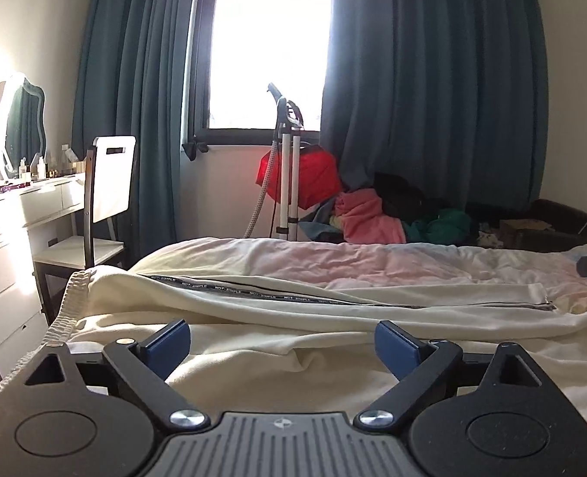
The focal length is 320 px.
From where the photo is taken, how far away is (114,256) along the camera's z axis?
1.37 m

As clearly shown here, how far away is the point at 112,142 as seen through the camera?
3.745ft

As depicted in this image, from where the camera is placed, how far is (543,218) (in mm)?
1614

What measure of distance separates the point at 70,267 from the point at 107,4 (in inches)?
65.51

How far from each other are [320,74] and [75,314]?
1.79 meters

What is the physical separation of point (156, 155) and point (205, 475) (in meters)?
1.89

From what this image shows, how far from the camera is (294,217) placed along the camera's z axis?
1515 mm

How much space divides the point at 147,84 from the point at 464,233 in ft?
6.07

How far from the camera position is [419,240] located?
135.9 cm

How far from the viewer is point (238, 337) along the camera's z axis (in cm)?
38.2

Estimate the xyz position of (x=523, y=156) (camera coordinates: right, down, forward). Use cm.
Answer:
(153.8, -55.1, 171.1)

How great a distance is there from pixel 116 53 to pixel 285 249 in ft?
5.91

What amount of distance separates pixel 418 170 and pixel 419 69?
1.981 ft

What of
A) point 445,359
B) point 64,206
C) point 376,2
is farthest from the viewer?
point 376,2

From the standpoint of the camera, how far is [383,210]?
1592mm

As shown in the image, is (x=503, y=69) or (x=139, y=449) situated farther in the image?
(x=503, y=69)

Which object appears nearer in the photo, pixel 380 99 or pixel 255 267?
pixel 255 267

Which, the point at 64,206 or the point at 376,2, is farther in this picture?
the point at 376,2

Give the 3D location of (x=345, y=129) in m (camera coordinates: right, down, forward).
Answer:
(0.288, -0.596, 1.689)

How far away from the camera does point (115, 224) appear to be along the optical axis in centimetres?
173.0

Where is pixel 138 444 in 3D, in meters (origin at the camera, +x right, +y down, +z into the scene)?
(-0.029, 0.039, 0.047)

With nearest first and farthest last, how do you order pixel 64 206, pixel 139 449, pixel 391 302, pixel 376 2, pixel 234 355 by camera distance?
pixel 139 449 < pixel 234 355 < pixel 391 302 < pixel 64 206 < pixel 376 2

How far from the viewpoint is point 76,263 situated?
1.17 meters
